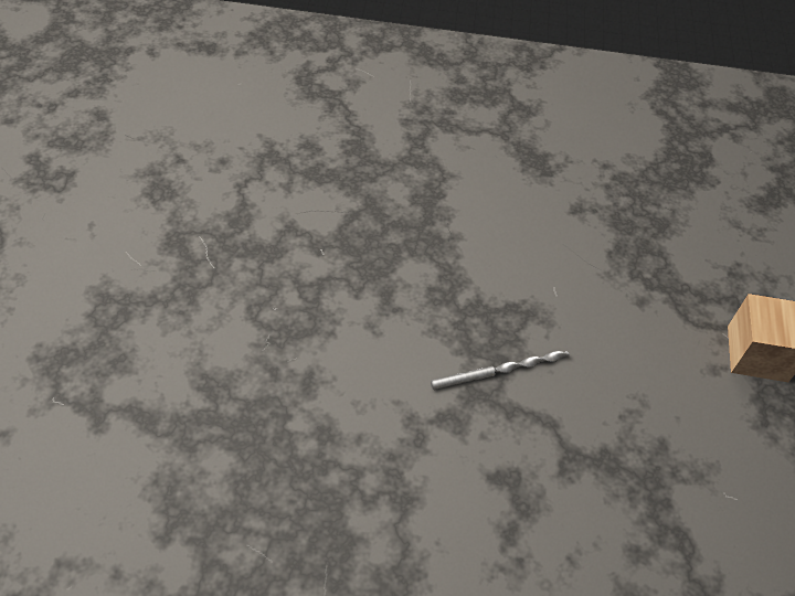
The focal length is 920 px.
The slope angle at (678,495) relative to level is 0 degrees.
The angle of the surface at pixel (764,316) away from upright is 90 degrees.
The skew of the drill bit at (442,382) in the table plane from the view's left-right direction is 17 degrees.
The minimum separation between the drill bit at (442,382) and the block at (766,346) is 0.068m.
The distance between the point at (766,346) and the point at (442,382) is 0.129m.
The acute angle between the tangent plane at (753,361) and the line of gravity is 0 degrees.
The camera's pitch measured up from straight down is 36 degrees.
